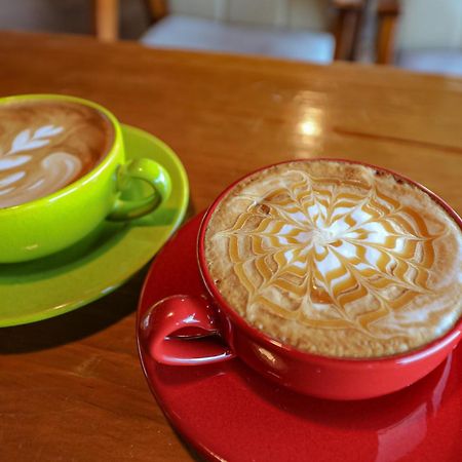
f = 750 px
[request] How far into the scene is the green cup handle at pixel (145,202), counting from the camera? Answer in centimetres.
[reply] 36.4
